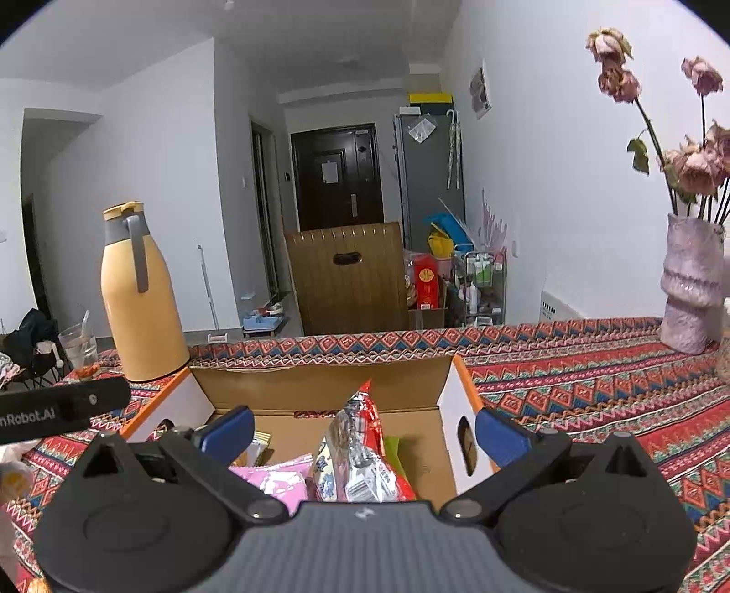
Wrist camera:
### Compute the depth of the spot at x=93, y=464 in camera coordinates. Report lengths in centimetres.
6.3

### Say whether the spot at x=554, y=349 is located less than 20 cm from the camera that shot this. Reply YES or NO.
NO

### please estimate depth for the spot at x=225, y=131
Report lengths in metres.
2.359

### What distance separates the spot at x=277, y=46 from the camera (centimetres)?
233.4

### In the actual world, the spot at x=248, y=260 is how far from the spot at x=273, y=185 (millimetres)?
1243

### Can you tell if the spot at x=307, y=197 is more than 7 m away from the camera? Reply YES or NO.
NO

